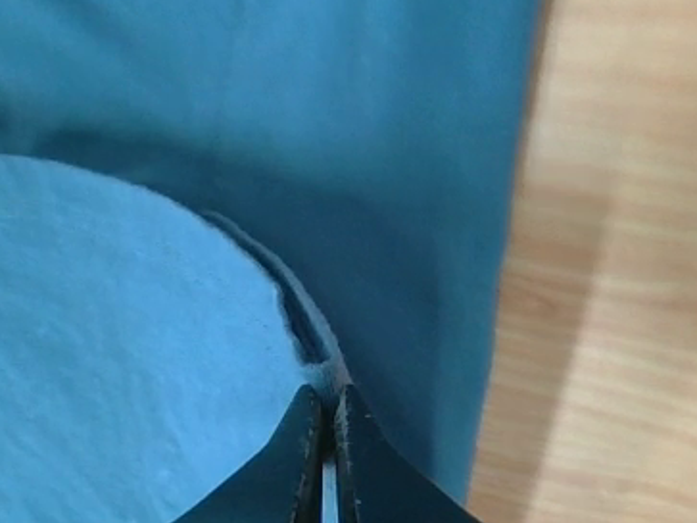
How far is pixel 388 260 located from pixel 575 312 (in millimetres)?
55

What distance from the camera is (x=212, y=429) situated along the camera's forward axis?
240mm

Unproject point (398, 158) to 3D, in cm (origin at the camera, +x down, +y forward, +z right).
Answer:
(-2.8, 20.9, 1.4)

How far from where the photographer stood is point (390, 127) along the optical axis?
0.207m

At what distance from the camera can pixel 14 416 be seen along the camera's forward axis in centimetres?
28.7

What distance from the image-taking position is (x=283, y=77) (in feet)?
0.722

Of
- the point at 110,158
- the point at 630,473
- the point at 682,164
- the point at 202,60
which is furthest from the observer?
the point at 110,158

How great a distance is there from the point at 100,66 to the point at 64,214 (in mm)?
51

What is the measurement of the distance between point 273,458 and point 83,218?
159 mm

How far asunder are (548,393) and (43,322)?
17.5cm

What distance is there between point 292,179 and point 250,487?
14.5 cm

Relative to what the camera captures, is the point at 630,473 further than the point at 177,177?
No

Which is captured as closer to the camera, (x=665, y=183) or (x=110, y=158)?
(x=665, y=183)

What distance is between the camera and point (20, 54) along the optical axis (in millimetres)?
262

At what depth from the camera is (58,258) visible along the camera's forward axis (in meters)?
0.249

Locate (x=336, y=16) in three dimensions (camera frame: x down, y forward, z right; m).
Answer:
(-0.067, 0.207, -0.003)

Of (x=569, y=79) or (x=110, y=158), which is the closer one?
(x=569, y=79)

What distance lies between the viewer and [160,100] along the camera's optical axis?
24.3 centimetres

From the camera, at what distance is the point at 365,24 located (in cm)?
20.3

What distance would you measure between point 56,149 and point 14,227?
34 mm

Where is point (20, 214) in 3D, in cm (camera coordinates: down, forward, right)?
(-1.6, 24.6, -10.9)

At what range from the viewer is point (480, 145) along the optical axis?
201 mm

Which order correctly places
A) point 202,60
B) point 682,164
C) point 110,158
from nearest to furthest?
point 682,164, point 202,60, point 110,158
